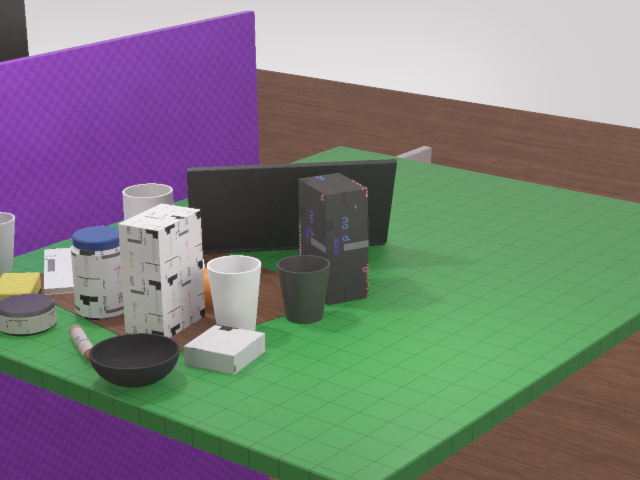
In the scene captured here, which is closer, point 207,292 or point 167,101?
point 207,292

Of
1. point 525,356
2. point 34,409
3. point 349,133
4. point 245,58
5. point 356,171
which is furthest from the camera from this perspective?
point 349,133

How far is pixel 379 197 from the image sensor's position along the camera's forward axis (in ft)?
7.240

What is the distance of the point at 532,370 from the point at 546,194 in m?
0.793

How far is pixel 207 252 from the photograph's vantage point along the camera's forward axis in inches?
89.57

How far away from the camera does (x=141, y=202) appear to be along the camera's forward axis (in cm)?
221.7

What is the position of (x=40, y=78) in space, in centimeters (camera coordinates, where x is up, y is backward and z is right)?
(29.6, -255.7, -51.2)

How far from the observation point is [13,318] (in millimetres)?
1950

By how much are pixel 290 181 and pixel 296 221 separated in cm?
10.0

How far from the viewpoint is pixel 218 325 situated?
191.6 centimetres

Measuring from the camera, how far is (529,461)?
11.273ft

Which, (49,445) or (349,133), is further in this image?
(349,133)

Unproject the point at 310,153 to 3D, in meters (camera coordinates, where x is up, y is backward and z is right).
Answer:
(0.384, -6.187, -0.042)

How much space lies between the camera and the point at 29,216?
260.0 centimetres

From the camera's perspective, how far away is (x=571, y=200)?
8.288 ft

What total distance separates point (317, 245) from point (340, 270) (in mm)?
50

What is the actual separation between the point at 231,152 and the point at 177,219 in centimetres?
109.6
